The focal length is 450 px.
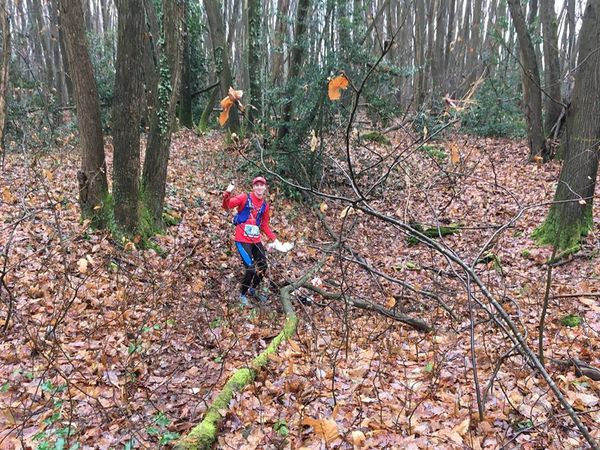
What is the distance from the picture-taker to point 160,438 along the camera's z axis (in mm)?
3334

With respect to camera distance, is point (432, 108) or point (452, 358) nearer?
point (452, 358)

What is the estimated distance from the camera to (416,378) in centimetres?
404

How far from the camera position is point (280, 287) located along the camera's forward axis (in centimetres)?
653

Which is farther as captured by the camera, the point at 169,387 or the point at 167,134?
the point at 167,134

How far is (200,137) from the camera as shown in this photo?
50.9 ft

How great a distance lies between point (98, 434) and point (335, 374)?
1.99 metres

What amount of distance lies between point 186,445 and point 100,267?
11.2ft

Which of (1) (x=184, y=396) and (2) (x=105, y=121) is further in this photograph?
(2) (x=105, y=121)

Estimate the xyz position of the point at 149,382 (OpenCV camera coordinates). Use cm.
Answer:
(-140, 146, 416)

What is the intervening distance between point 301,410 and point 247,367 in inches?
30.5

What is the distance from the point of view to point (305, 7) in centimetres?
1072

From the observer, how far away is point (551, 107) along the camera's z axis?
1322cm

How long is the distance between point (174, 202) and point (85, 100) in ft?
8.97

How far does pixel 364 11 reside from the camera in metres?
10.3

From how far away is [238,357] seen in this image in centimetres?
463

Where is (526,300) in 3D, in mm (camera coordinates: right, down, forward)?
(2806, 935, 5555)

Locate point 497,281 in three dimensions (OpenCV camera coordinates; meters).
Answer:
(2.76, 0.79, 6.25)

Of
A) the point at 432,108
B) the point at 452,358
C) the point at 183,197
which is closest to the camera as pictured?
the point at 452,358

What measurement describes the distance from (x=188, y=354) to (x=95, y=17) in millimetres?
36098

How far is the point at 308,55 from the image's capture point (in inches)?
424

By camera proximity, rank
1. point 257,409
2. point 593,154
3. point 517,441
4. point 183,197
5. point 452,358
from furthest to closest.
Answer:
point 183,197
point 593,154
point 452,358
point 257,409
point 517,441

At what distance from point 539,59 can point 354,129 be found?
1437 centimetres
